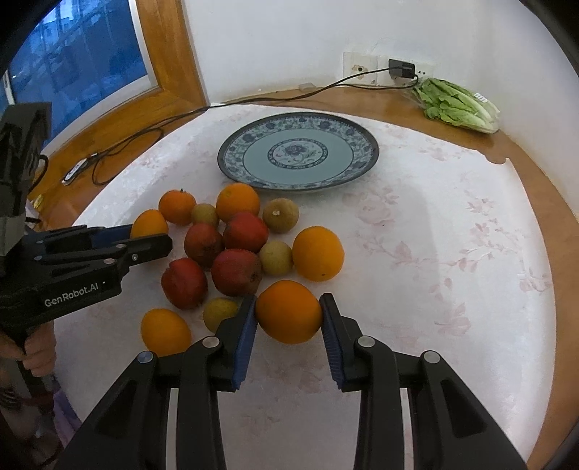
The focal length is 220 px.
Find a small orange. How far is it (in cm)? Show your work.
Pixel: (288, 312)
Edges: (267, 288), (310, 338)
Size in the image = sqrt((310 - 267)^2 + (338 - 288)^2) = 66 px
Real size: about 3.2 cm
Depth = focal length * real size / size in the image = 220 * 3.2 / 66 = 10.7 cm
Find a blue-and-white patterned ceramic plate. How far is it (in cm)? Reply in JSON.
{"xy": [292, 150], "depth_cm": 23.9}
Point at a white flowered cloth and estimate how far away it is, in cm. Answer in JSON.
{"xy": [447, 265], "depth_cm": 14.2}
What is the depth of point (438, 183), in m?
0.197
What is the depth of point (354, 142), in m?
0.235
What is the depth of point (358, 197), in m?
0.192
